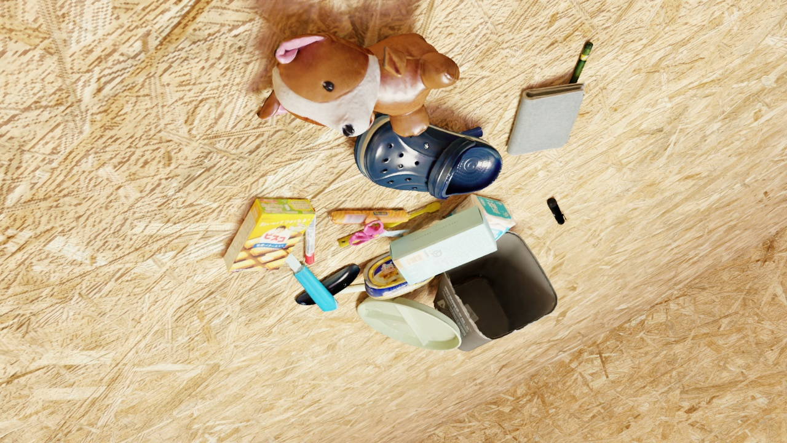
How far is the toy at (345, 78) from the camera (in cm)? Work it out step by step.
Opposite edges: (272, 77), (459, 77)
Real size parallel to the image plane ≈ 20.1 cm
Size in the image = 459 - 272 = 187 px
Focal length ≈ 560 px
Distance = focal length · real size / size in the image = 560 · 20.1 / 187 = 60.2 cm
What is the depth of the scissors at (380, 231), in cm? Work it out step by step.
Opposite edges: (348, 242), (406, 230)
Real size parallel to the image plane ≈ 10.1 cm
Size in the image = √((406 - 348)² + (242 - 230)²) = 59 px
Distance = focal length · real size / size in the image = 560 · 10.1 / 59 = 95.9 cm
